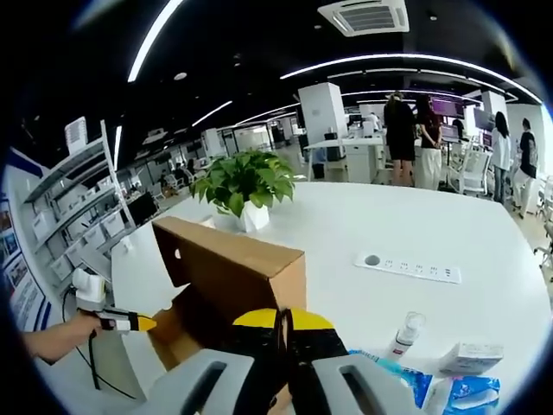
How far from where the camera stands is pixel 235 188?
574 mm

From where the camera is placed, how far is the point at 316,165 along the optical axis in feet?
12.888

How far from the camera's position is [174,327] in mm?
304

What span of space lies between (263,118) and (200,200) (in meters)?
5.751

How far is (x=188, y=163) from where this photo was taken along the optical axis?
16.882 ft

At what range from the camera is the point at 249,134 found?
545.8 centimetres

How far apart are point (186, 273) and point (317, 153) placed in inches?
171.19

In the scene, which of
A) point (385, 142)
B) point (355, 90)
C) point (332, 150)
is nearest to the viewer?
point (385, 142)

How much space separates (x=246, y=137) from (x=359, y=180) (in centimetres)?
413.2

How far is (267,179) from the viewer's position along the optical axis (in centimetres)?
55.7

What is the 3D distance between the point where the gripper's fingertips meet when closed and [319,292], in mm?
281

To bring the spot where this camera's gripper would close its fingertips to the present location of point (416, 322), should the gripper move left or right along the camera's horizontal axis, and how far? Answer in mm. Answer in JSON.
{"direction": "right", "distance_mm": 150}

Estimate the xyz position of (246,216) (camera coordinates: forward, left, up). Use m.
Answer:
(0.661, 0.134, 0.022)

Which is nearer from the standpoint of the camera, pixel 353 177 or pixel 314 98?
pixel 353 177

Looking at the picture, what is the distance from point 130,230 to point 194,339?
187.0cm

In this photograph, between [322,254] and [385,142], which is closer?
[322,254]

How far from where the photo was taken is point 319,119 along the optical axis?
475.8cm

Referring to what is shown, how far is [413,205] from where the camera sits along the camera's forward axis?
0.608m

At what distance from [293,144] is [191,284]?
19.159 feet

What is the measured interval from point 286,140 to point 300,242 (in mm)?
5644

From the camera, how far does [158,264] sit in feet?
2.042

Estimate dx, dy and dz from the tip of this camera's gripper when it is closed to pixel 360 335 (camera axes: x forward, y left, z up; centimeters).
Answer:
(13.7, -12.9, -14.8)

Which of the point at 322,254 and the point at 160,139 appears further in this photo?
the point at 160,139

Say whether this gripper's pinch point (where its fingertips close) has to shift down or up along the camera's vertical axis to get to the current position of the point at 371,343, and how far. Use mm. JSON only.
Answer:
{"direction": "down", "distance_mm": 156}

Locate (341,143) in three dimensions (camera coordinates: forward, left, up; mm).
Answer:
(2940, -1046, 1410)

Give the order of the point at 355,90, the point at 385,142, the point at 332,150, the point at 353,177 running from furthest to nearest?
the point at 355,90, the point at 332,150, the point at 353,177, the point at 385,142

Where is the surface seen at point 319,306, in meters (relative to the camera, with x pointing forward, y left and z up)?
(0.349, -0.075, -0.175)
